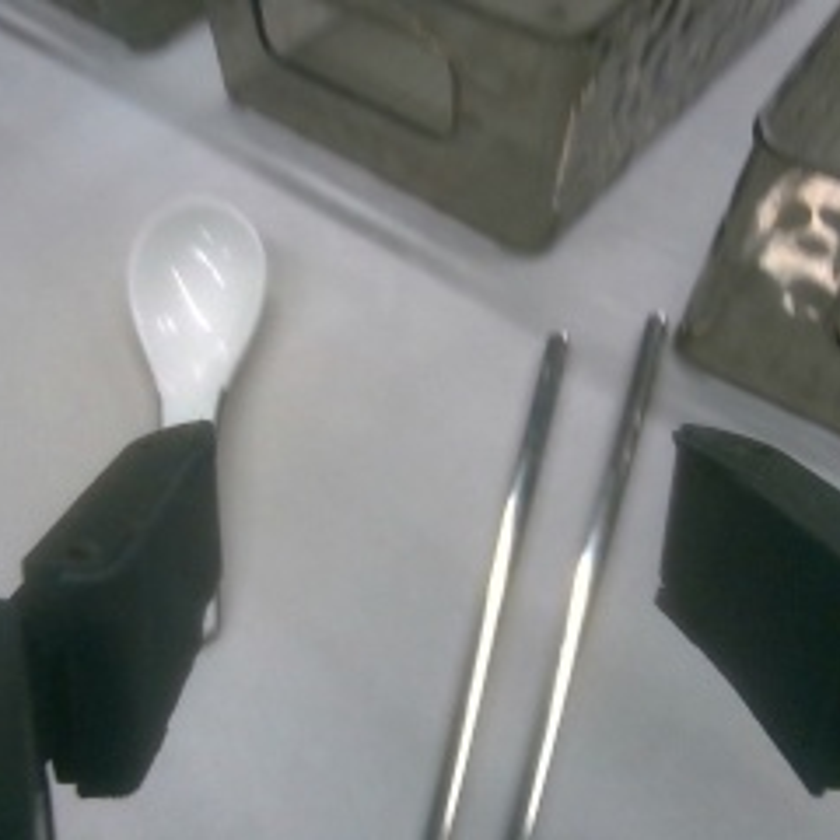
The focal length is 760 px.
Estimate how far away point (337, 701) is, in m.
0.178
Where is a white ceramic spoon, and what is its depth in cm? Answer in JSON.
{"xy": [197, 292], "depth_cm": 23.3}
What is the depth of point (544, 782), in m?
0.167
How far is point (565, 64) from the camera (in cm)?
19.2
